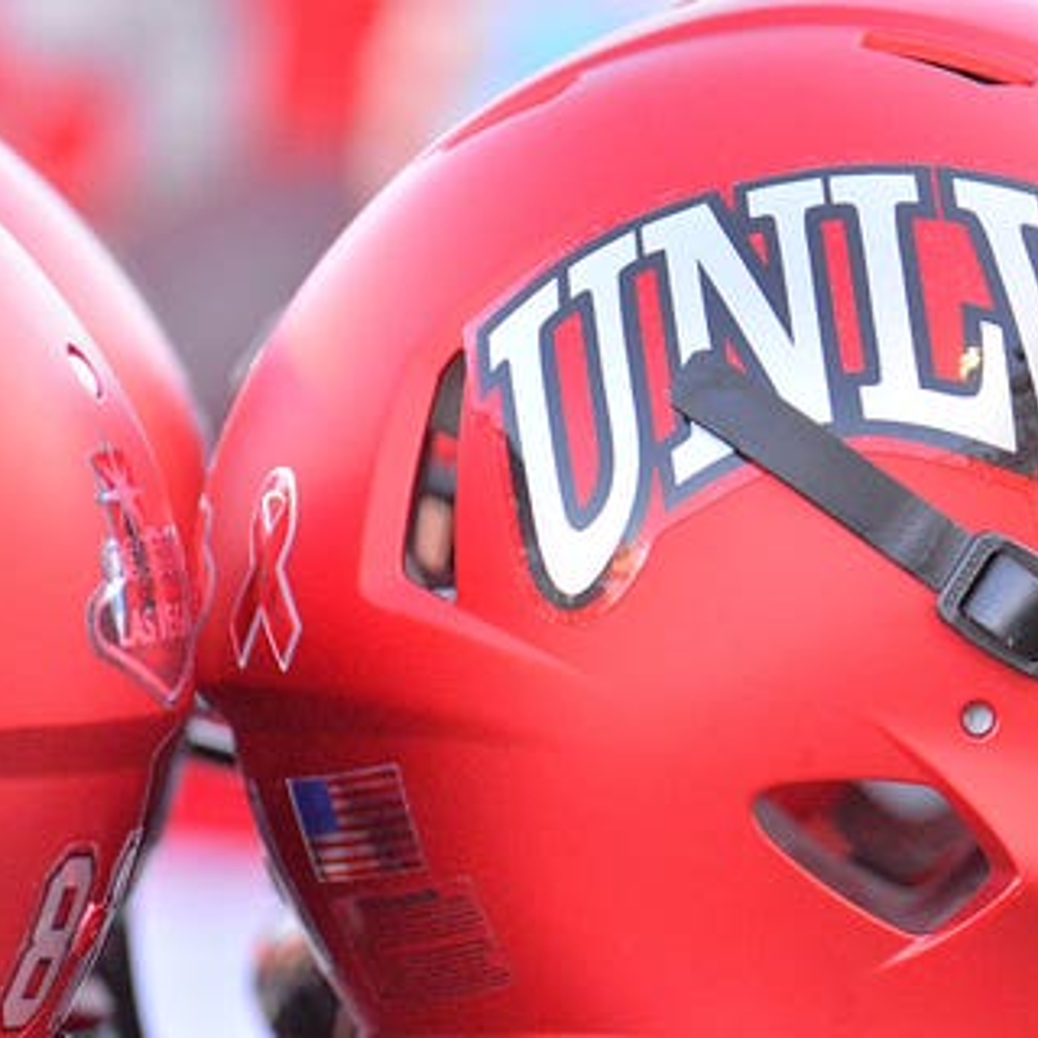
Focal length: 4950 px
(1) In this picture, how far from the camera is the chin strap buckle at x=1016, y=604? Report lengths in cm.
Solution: 107.1
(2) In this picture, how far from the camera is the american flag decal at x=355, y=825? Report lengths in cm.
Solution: 111.6
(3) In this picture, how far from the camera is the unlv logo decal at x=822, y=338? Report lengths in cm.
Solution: 107.6
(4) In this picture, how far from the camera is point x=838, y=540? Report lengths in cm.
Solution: 107.4
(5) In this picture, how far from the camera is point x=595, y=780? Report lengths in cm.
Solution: 108.8
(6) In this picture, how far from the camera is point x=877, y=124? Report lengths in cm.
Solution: 110.5
